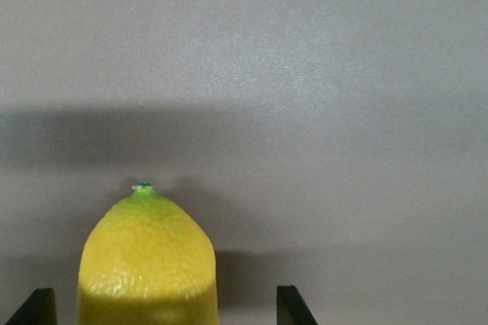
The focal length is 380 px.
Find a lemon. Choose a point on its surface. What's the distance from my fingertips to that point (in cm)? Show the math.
Where the fingertips would meet: at (167, 292), depth ≈ 16.4 cm
Lemon: at (147, 297), depth ≈ 13.5 cm
Ahead = object depth - fingertip depth = 13.5 - 16.4 = -2.9 cm
Right of the fingertips ≈ -0.5 cm
Down from the fingertips ≈ -0.9 cm
Total distance = √(ahead² + right² + down²) = √((-2.9)² + (-0.5)² + (-0.9)²) = 3.1 cm
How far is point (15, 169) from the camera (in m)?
0.186
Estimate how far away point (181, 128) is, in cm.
18.2
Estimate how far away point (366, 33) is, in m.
0.175
